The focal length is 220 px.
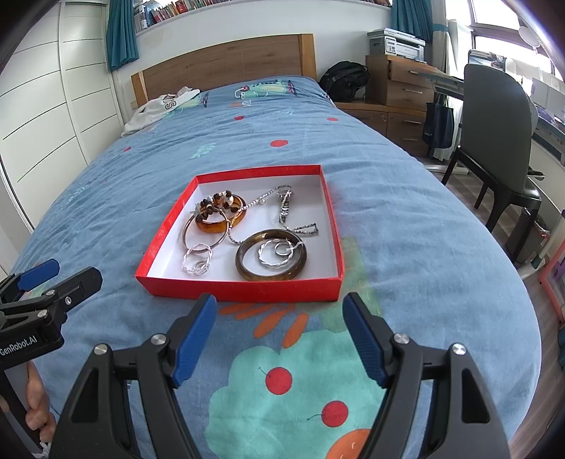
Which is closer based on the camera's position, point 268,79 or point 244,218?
point 244,218

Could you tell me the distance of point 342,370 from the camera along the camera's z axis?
0.461 feet

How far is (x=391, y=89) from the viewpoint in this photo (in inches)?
44.99

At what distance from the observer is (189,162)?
46.5cm

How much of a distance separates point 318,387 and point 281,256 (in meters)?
0.141

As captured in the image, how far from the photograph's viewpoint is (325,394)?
12.9 centimetres

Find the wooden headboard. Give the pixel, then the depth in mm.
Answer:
(226, 64), 1260 mm

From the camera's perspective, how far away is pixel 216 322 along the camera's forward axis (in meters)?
0.184

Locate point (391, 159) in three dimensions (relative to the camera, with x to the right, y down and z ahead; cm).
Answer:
(23.3, -16.2, 38.6)

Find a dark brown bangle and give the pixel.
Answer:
(270, 260)

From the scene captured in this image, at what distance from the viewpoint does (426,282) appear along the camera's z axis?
0.587ft

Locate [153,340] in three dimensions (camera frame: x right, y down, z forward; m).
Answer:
(-0.048, 0.039, 0.066)

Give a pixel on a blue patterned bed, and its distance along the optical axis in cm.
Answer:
(406, 219), 24.7 cm

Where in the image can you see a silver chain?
[283, 208]

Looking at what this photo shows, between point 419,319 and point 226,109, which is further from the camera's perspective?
point 226,109

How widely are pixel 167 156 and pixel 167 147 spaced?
11.2cm

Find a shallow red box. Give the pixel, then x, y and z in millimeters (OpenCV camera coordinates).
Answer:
(244,291), at (-30, 46, 181)

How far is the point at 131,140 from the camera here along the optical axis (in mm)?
882

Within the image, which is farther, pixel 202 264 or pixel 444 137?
pixel 444 137

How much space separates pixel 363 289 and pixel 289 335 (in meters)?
0.080

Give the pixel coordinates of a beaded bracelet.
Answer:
(214, 205)

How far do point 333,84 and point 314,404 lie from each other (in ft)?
5.578

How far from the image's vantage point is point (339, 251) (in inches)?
7.26
